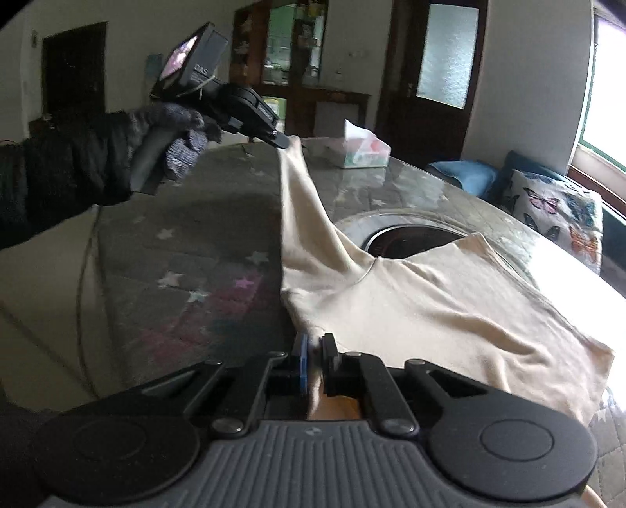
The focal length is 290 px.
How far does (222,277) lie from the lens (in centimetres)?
27.4

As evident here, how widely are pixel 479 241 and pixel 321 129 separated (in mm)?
2780

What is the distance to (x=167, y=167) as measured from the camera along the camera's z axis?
265 mm

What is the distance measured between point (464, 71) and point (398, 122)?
793 millimetres

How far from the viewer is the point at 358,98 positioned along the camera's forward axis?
219.1 centimetres

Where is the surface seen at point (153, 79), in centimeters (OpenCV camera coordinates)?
(-230.2, -278.5, 306.9)

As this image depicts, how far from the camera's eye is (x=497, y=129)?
150.7 cm

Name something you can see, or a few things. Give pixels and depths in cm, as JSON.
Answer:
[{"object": "beige garment", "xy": [429, 313], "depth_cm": 26.0}, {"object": "tissue box", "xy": [364, 152], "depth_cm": 56.5}]

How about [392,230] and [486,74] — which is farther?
[486,74]

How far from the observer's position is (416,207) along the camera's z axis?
0.460 m

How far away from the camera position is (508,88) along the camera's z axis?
4.298ft

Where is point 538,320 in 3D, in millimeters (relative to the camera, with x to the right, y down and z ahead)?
(265, 58, 262)

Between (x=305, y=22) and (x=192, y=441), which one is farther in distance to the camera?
(x=305, y=22)

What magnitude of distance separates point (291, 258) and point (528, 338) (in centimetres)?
26.6

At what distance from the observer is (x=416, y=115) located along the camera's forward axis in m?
2.119

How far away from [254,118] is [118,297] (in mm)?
242

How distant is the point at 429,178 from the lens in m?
0.615

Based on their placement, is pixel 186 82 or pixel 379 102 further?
pixel 379 102
